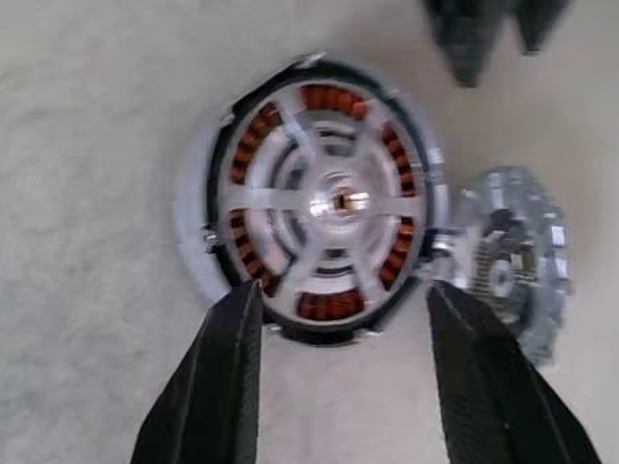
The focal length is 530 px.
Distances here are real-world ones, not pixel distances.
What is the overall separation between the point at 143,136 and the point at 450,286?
10.2 cm

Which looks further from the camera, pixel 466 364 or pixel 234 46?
pixel 234 46

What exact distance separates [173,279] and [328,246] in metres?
0.05

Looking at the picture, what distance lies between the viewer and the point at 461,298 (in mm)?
96

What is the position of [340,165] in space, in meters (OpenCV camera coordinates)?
(0.010, -0.021, 0.167)

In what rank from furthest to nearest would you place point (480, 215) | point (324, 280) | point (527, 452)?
point (480, 215) > point (324, 280) > point (527, 452)

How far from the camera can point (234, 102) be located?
159 mm

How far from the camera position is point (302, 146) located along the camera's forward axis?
0.16 meters

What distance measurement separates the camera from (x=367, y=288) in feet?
0.56

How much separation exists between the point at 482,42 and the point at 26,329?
5.64 inches

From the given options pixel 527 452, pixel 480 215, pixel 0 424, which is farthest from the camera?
pixel 480 215

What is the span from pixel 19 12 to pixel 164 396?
0.12 metres

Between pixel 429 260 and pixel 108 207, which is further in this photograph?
pixel 429 260

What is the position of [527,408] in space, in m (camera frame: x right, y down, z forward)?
(0.028, 0.023, 0.071)

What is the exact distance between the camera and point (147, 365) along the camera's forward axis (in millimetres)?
157

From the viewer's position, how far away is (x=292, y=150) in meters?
0.16

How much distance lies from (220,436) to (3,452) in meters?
0.10

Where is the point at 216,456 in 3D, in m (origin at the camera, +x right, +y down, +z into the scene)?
(-0.011, 0.026, 0.062)

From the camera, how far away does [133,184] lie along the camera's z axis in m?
0.15

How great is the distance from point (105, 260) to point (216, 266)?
32 millimetres

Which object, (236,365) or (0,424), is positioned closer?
(236,365)

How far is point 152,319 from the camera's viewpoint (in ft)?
0.52

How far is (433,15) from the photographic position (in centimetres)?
14.7
